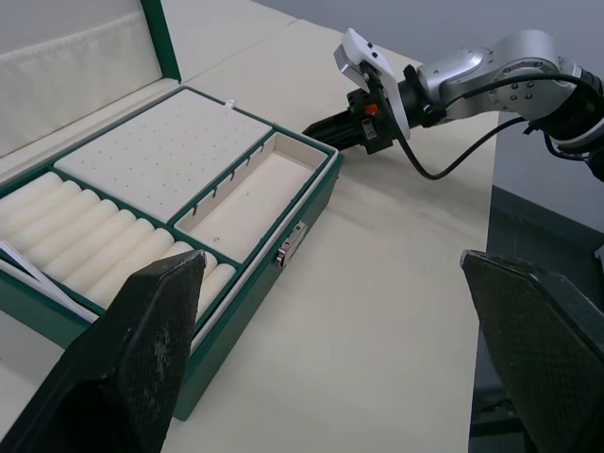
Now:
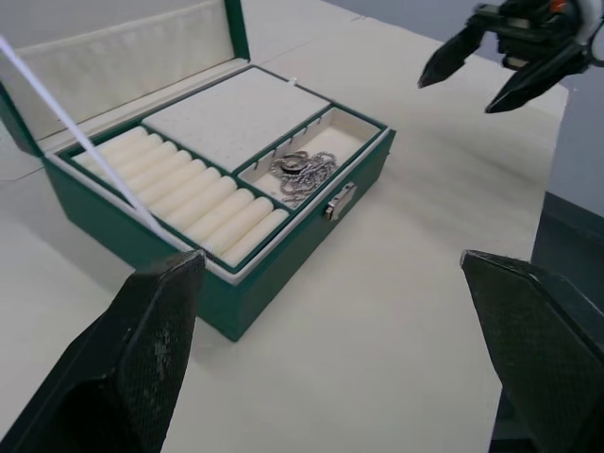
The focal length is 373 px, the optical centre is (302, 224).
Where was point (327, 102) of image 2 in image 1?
[269, 126]
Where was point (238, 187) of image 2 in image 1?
[174, 240]
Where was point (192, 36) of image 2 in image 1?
[109, 58]
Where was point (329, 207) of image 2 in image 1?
[280, 253]
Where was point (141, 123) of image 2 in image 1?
[52, 167]
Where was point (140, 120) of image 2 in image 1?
[51, 164]
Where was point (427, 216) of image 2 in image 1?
[381, 241]
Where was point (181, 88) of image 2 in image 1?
[101, 118]
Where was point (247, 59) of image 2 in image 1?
[178, 80]
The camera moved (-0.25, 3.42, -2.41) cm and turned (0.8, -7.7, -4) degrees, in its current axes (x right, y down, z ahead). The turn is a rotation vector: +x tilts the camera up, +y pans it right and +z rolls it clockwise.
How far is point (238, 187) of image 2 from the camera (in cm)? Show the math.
Same point in image 1: (174, 240)
Lens distortion: small
With the camera's turn undone = (174, 240) rotated by (-0.8, 7.7, 4) degrees = (227, 238)
Parallax in y = 238 - 187 = 51 px
Pixels from centre = 238 - 224 = 14 px
Depth = (focal length * move down - pixels from centre * move ahead) / parallax = (373 * 3.42 - 14 * (-2.41)) / 51 = (1275.66 - (-33.74)) / 51 = 1309.4 / 51 = 25.7 cm
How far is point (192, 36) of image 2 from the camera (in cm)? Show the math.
Same point in image 1: (109, 58)
Lens distortion: small
With the camera's turn undone = (109, 58) rotated by (-0.8, 7.7, 4) degrees = (181, 63)
Parallax in y = 63 - 36 = 27 px
Pixels from centre = 63 - 224 = -161 px
Depth = (focal length * move down - pixels from centre * move ahead) / parallax = (373 * 3.42 - (-161) * (-2.41)) / 27 = (1275.66 - 388.01) / 27 = 887.65 / 27 = 32.9 cm
